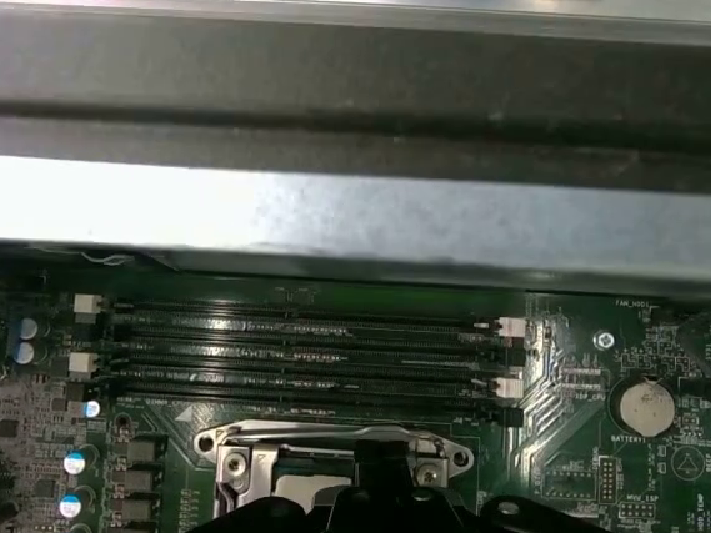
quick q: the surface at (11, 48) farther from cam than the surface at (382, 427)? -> No
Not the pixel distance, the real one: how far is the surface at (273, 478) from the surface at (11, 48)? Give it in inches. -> Just about 6.5 inches.
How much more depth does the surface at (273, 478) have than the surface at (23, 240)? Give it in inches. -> That's about 5.3 inches.
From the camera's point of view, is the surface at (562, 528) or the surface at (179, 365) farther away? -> The surface at (179, 365) sits farther back.
